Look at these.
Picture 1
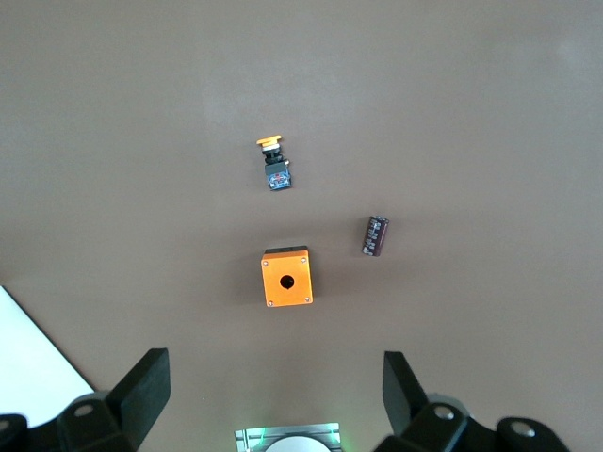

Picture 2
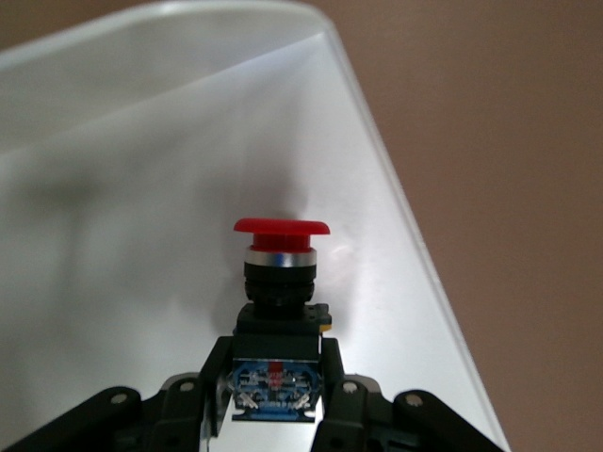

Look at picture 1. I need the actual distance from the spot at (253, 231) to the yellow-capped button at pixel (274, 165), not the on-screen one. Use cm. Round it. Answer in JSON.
{"estimate_cm": 12}

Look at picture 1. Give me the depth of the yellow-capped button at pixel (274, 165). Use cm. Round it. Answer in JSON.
{"estimate_cm": 56}

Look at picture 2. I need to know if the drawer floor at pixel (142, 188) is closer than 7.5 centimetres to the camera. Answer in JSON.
{"estimate": false}

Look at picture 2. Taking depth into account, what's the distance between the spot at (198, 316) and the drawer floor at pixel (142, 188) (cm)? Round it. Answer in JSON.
{"estimate_cm": 7}

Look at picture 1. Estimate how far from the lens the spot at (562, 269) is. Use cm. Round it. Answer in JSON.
{"estimate_cm": 62}

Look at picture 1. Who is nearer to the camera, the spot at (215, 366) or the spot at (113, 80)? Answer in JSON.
{"estimate": "spot at (113, 80)"}

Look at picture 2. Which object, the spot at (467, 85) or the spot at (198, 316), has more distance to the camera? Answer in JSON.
{"estimate": "spot at (467, 85)"}

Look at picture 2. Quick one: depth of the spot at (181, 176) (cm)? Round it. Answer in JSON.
{"estimate_cm": 18}

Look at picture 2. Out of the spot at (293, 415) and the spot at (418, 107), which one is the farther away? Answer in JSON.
{"estimate": "spot at (418, 107)"}

